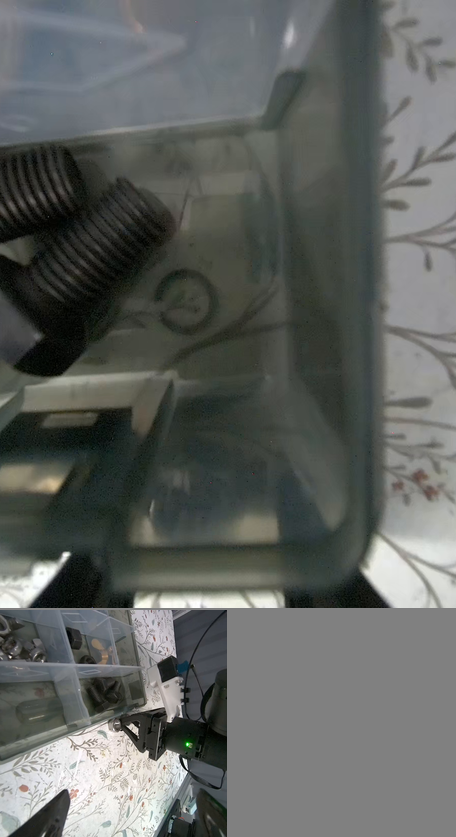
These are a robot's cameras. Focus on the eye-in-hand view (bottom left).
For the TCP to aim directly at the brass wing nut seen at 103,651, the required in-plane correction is 4 centimeters left and 9 centimeters up.
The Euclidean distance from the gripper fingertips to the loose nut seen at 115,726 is 17 centimeters.
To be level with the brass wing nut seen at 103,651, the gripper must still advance 17 centimeters.
